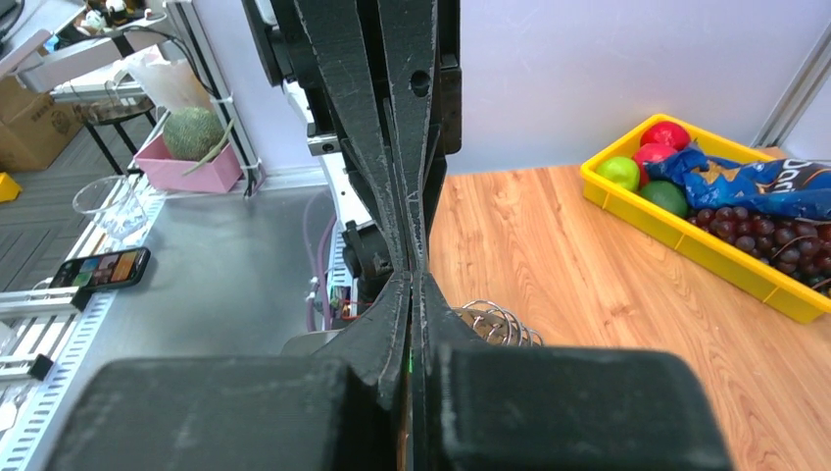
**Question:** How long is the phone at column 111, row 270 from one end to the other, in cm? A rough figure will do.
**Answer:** 15 cm

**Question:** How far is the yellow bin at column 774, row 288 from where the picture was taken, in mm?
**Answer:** 538 mm

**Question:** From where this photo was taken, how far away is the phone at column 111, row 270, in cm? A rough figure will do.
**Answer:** 67 cm

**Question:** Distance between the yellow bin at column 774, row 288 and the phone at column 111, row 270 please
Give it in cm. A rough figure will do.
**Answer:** 96 cm

